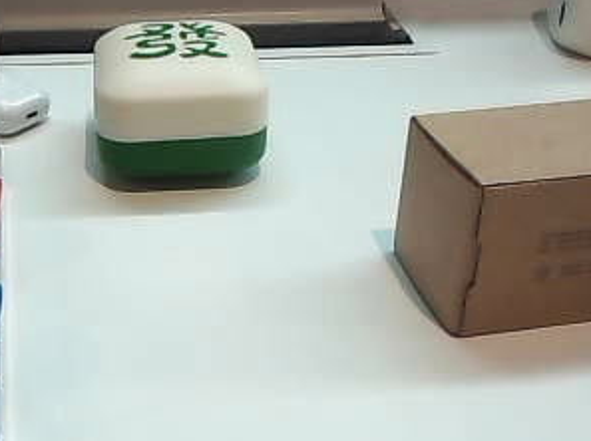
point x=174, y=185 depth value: 457 mm
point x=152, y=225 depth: 424 mm
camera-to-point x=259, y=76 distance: 446 mm
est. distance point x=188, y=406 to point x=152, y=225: 126 mm
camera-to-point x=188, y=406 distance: 320 mm
